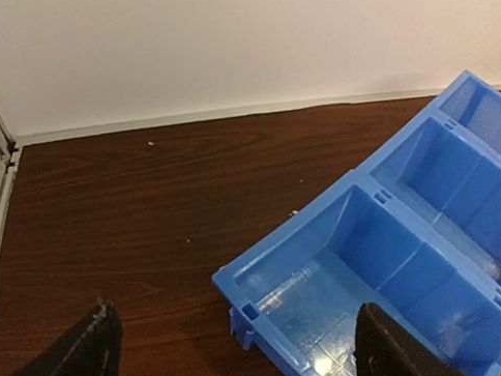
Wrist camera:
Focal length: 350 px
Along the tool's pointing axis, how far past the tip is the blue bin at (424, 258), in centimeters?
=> 12.5 centimeters in the pointing direction.
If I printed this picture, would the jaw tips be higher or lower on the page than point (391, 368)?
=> In the picture, the jaw tips appear higher than point (391, 368).
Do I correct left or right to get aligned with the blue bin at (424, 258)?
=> I'd say right.
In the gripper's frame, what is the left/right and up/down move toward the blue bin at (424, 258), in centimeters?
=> Move the gripper 15.3 centimeters right and 10.0 centimeters down.
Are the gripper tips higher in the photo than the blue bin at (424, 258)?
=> No.
